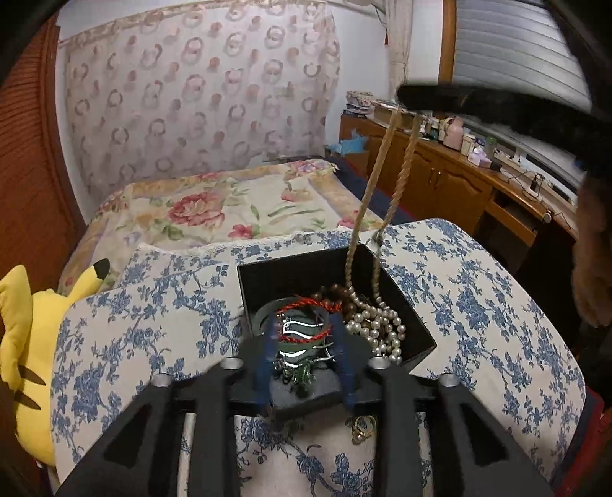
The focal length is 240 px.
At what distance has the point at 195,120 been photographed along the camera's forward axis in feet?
4.715

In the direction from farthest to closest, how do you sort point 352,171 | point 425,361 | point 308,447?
point 352,171
point 425,361
point 308,447

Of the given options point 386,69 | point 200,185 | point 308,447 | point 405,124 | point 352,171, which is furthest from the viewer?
point 386,69

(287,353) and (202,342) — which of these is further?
(202,342)

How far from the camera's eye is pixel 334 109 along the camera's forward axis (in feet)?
6.062

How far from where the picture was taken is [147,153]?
1.400 m

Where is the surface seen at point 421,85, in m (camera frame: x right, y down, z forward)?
(0.051, -0.077, 0.073)

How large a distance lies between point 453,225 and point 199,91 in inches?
73.03

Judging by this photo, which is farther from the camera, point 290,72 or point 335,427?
point 290,72

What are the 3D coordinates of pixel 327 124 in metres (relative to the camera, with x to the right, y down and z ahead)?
(0.206, -1.266, 1.920)

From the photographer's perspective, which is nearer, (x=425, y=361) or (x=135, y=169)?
(x=425, y=361)

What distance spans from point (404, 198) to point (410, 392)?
1696mm

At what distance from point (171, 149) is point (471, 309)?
2.013 metres

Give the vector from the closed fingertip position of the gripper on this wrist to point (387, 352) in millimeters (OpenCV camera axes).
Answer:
(69, 43, 49)

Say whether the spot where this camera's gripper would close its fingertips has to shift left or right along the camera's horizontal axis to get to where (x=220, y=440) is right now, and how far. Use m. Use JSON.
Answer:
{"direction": "left", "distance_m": 0.021}

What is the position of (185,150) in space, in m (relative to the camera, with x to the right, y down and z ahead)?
(-0.956, -0.877, 1.548)

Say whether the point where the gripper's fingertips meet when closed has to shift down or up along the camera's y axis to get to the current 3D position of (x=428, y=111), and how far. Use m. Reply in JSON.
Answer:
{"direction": "up", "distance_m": 0.100}

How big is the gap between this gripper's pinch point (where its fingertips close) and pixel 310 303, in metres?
0.094

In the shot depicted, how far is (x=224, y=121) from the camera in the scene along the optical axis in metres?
1.546

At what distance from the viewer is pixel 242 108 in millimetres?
1534

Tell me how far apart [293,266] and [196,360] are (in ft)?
0.422

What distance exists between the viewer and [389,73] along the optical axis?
1520 mm

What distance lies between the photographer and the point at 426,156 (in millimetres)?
1266

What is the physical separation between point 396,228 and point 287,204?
0.663 metres

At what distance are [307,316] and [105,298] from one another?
26.0 cm

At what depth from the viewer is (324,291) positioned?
9.60 inches

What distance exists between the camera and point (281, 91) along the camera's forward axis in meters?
1.545
